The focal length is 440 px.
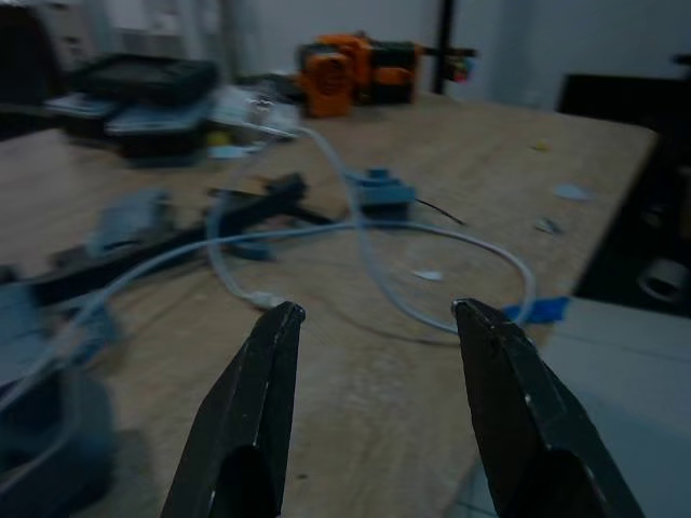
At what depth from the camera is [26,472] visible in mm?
172

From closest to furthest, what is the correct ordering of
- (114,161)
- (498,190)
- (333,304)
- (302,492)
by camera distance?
(302,492) < (333,304) < (498,190) < (114,161)

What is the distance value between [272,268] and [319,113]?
410 mm

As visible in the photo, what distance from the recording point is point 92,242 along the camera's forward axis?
33.3 centimetres

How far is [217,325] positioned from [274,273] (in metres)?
0.061

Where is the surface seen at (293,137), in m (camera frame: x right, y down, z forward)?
(-0.077, -0.158, 0.575)

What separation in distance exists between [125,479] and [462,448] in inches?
6.37

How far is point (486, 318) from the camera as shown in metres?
0.094

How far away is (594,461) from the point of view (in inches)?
2.48

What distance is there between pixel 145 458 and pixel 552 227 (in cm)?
34.2

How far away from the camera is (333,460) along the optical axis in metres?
0.214

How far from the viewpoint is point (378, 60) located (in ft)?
2.300

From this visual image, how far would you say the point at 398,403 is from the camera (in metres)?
0.241

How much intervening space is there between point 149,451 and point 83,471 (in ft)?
0.110

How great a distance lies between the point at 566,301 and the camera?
305 mm

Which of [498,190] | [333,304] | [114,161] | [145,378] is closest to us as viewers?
[145,378]

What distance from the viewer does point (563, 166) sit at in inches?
19.04

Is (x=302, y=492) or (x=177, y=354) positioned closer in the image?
(x=302, y=492)

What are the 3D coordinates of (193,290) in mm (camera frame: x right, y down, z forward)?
(-114, 23, 317)

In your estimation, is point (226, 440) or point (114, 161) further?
point (114, 161)

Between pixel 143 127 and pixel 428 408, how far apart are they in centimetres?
43.3

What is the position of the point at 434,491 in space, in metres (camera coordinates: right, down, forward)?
(0.037, 0.106, 0.201)

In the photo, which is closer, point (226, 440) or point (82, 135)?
point (226, 440)
